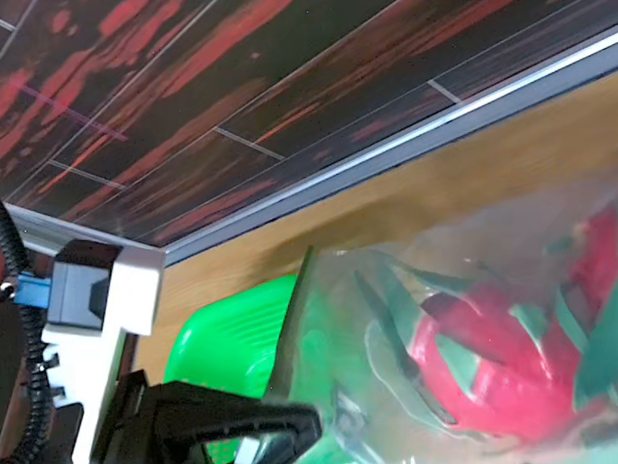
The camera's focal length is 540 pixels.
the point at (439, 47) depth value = 19.6 inches
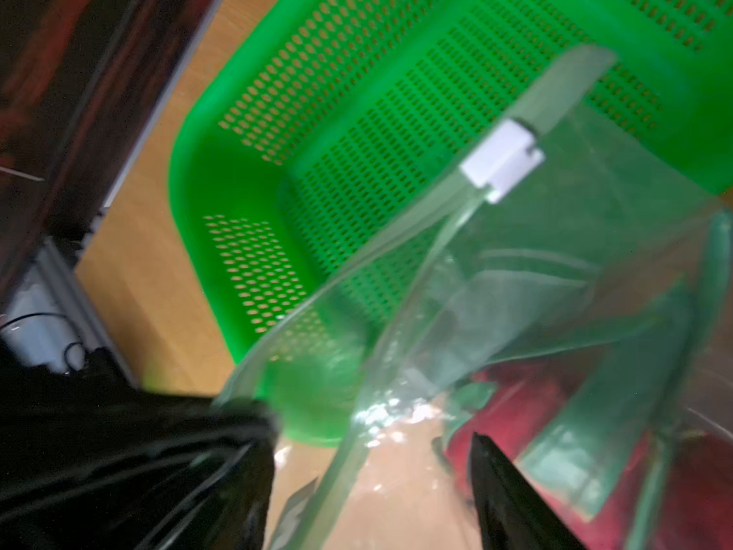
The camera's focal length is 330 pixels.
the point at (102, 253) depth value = 17.7 inches
